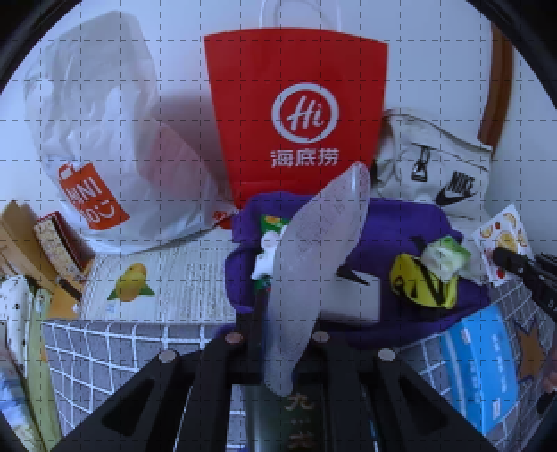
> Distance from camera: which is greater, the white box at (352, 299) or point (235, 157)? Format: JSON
{"value": "point (235, 157)"}
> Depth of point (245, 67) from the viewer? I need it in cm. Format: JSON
{"value_cm": 18.1}
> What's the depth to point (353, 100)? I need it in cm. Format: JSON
{"value_cm": 21.7}
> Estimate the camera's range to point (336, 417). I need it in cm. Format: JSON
{"value_cm": 4.0}
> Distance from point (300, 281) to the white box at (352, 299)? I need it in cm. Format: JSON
{"value_cm": 13.5}
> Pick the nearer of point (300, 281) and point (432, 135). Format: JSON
{"value": "point (300, 281)"}
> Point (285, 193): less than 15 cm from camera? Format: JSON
{"value": false}
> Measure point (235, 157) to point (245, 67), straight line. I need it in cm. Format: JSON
{"value_cm": 12.8}
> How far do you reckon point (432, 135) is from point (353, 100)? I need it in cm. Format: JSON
{"value_cm": 17.3}
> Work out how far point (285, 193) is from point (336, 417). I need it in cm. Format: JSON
{"value_cm": 29.8}
